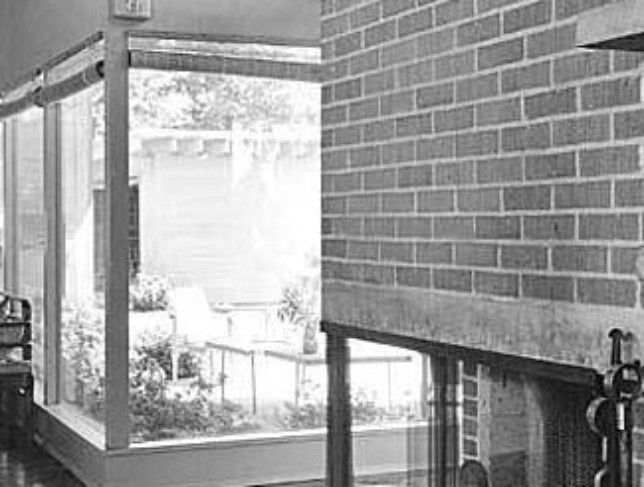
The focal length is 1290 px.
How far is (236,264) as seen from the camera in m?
5.76

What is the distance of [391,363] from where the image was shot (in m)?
4.20

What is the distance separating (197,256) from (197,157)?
0.44m

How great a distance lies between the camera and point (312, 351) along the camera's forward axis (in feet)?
19.3

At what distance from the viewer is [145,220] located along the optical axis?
18.6ft

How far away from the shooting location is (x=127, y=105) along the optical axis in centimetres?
561

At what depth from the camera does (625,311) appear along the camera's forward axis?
8.54 feet

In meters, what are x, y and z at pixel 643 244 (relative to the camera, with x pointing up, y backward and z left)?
(0.00, -2.62, -0.64)

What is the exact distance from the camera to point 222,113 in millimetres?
5768

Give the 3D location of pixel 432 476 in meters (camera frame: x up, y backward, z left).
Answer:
(-0.67, -3.71, -0.32)

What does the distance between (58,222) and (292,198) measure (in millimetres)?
1475

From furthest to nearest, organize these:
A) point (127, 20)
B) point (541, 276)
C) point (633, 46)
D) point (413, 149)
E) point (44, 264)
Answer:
point (44, 264) > point (127, 20) > point (413, 149) > point (541, 276) > point (633, 46)

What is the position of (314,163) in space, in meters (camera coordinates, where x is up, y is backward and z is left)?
(0.37, -5.91, 0.04)

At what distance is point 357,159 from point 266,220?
1.95 meters

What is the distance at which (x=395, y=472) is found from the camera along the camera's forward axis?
4.01m

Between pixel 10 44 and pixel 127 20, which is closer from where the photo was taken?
pixel 127 20

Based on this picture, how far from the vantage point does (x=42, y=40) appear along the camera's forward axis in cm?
700

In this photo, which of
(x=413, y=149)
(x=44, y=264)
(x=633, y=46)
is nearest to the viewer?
(x=633, y=46)

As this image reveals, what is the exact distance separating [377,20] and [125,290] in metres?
2.33

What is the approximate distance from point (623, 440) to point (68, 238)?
4.28 metres

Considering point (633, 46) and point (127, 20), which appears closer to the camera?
point (633, 46)

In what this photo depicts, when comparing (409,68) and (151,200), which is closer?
(409,68)

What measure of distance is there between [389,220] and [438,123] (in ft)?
1.31
